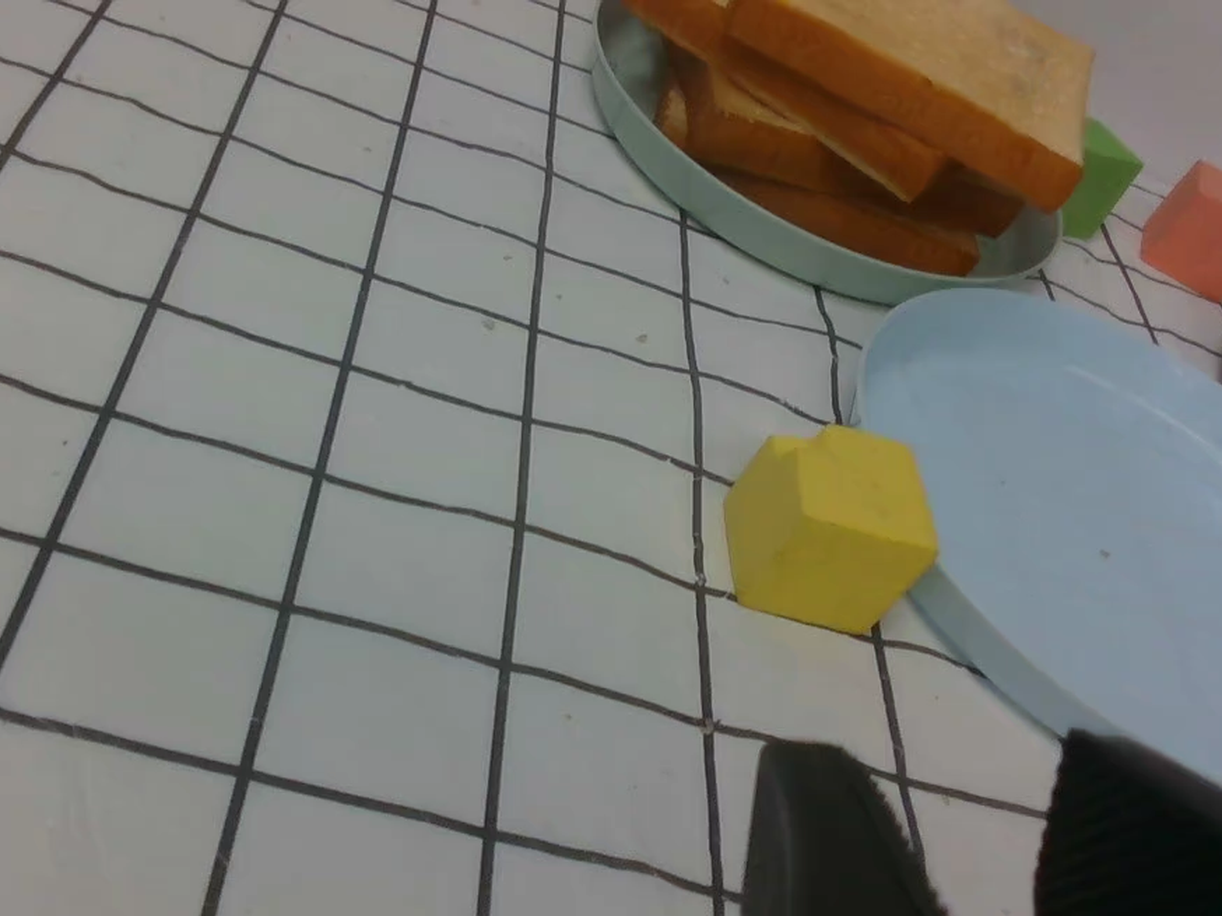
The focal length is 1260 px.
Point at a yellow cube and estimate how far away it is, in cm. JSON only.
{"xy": [829, 530], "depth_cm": 28.4}
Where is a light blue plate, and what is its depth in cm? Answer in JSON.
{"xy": [1101, 491], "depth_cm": 38.6}
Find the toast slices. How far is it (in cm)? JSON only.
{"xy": [905, 86], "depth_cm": 37.7}
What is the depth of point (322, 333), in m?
0.320
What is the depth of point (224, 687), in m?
0.243
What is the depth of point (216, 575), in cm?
25.9
